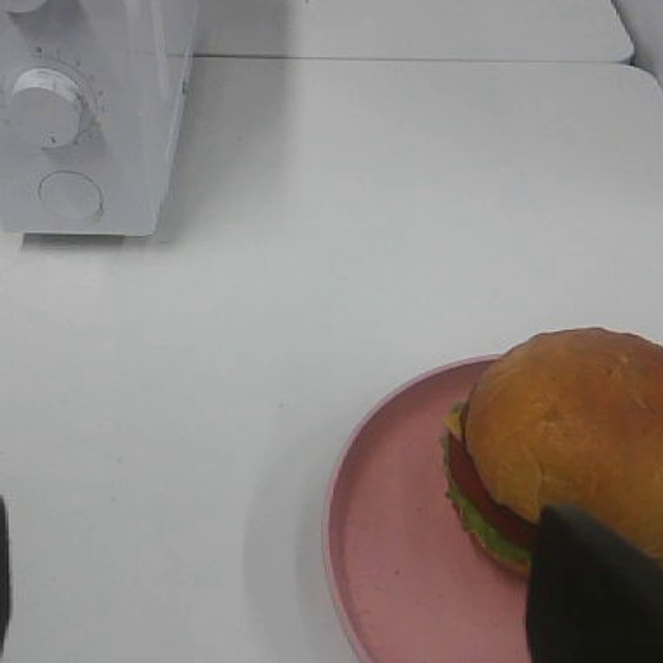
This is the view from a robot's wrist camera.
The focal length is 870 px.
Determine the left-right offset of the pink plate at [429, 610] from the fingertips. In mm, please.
right: 66

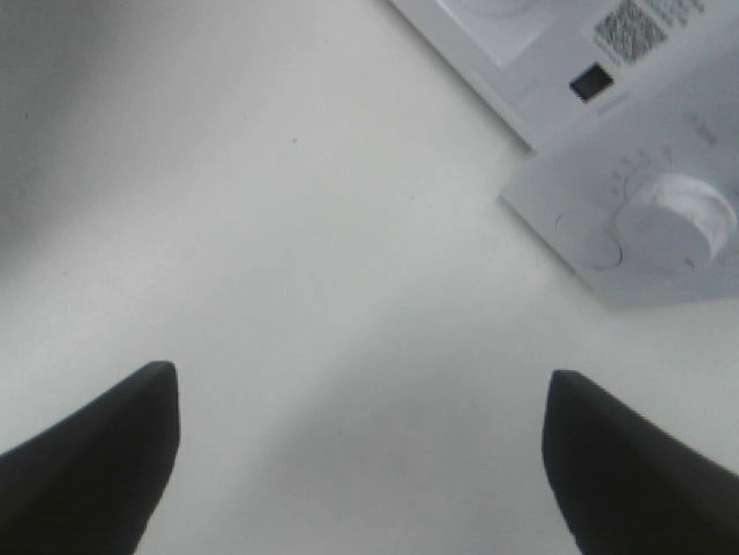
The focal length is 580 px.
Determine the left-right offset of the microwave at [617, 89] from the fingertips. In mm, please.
right: 91

